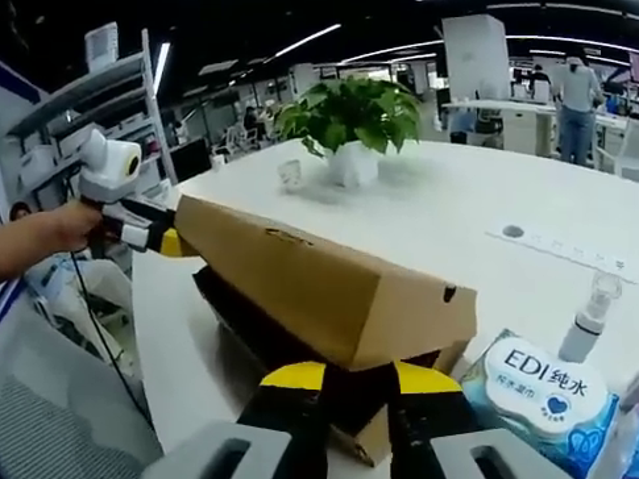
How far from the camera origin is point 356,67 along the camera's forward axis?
5.217 meters

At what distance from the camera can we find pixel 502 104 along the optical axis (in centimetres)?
251.7

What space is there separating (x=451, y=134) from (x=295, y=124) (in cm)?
361.2

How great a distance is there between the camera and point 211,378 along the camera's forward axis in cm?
29.0

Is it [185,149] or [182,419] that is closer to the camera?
[182,419]

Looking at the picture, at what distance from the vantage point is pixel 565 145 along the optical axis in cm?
173.6

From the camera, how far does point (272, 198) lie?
812 mm

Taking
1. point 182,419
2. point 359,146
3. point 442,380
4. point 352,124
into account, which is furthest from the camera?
point 359,146

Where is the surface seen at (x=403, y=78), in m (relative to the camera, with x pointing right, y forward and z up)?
(1.698, 5.035, 3.475)

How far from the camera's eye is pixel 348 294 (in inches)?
3.70

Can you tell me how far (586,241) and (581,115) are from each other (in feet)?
7.903

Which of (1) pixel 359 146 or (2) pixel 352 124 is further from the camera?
(1) pixel 359 146

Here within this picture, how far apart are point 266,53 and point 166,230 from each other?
20.729ft

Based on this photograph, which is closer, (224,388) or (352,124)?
(224,388)

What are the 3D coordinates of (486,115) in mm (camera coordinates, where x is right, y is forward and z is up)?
(2390, 3232, 1844)

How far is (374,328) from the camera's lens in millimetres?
91

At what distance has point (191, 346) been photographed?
34.3 cm

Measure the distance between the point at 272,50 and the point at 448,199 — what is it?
19.886 ft

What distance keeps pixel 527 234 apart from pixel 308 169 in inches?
31.49

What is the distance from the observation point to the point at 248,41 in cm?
410.0

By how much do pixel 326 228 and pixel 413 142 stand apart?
0.795m

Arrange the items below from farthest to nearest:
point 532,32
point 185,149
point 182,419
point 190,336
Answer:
point 532,32, point 185,149, point 190,336, point 182,419

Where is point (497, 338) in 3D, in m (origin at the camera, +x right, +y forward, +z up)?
(0.152, 0.196, -0.090)
